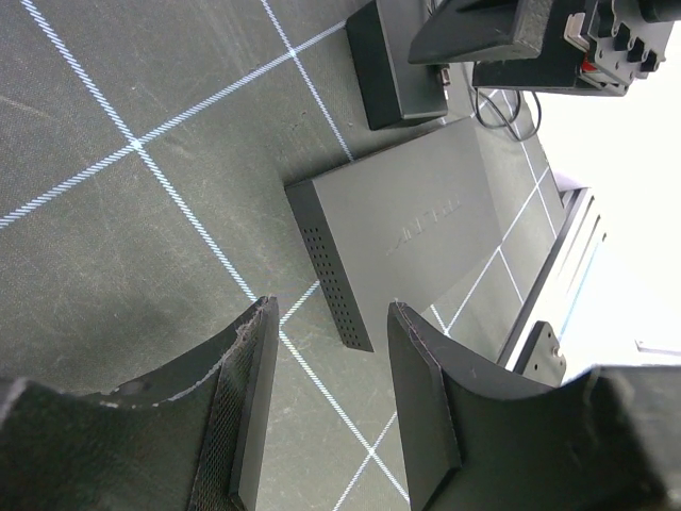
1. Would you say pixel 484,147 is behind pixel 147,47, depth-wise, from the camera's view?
yes
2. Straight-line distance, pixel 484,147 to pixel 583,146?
0.197 metres
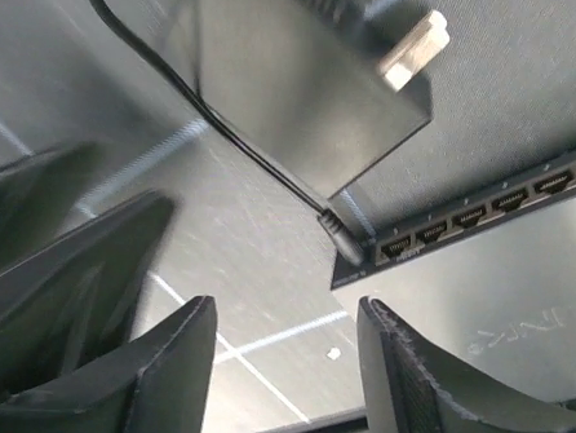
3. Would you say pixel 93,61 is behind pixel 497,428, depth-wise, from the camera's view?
yes
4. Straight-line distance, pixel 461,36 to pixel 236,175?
0.094 metres
